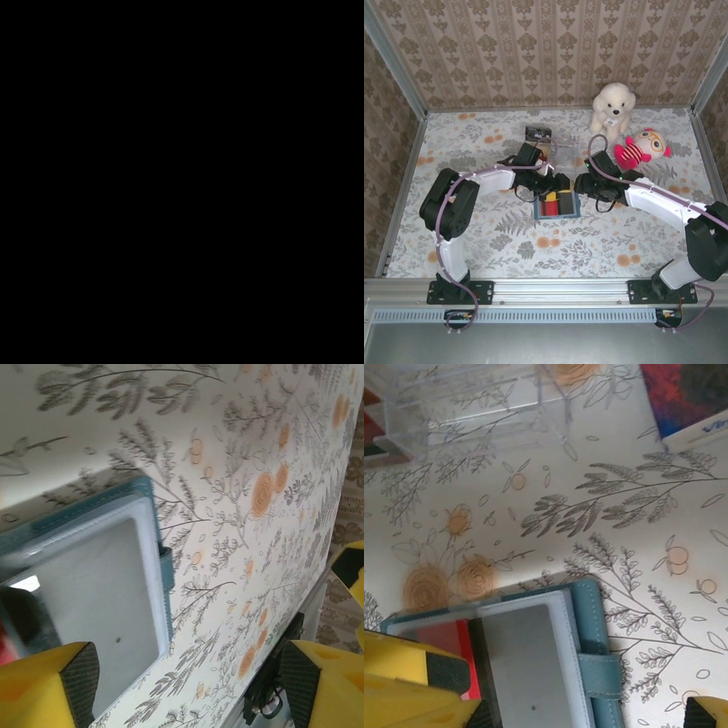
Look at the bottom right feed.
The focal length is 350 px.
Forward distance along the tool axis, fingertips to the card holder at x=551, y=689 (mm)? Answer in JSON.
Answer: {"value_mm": 72}
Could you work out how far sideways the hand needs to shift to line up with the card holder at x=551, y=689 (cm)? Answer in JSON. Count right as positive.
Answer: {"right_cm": -1.8}
